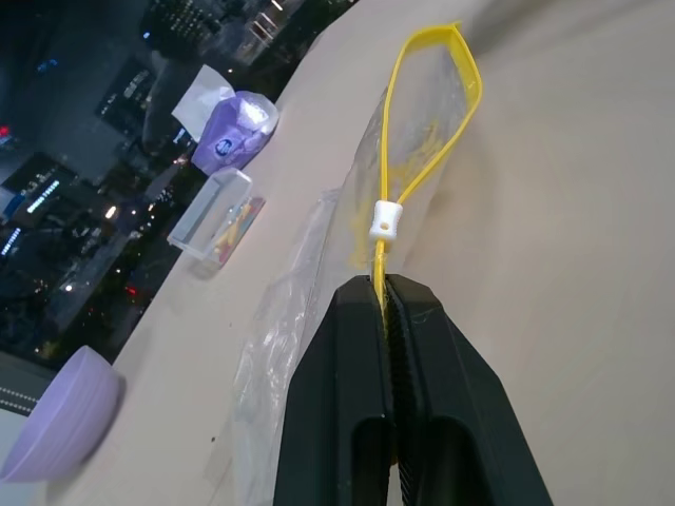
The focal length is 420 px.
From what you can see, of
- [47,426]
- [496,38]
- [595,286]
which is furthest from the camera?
[47,426]

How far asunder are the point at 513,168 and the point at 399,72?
74mm

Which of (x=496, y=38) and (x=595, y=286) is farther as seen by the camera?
(x=496, y=38)

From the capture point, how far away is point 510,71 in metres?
0.23

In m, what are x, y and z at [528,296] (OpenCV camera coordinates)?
(0.065, 0.013, 0.142)

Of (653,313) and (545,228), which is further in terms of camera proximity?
(545,228)

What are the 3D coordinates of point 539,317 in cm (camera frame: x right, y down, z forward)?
(6.5, 1.9, 13.5)

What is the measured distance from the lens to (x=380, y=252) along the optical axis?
99mm

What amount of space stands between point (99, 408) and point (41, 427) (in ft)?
0.23

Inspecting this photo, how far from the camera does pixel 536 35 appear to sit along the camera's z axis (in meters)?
0.23

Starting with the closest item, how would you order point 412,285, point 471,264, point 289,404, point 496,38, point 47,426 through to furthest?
point 289,404 < point 412,285 < point 471,264 < point 496,38 < point 47,426

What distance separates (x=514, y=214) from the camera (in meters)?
0.17

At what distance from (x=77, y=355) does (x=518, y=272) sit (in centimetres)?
44.5

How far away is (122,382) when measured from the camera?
43.8cm

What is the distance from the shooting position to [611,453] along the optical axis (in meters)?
0.10

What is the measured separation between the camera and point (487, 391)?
64 millimetres

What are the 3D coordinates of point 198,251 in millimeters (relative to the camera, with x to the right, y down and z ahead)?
(-141, -6, 423)

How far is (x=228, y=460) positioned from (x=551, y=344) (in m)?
0.17

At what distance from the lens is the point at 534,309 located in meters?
0.14

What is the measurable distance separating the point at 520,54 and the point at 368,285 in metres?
0.20

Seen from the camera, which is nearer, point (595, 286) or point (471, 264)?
point (595, 286)

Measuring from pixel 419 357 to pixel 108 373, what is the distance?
0.42 m

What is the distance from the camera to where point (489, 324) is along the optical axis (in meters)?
0.15
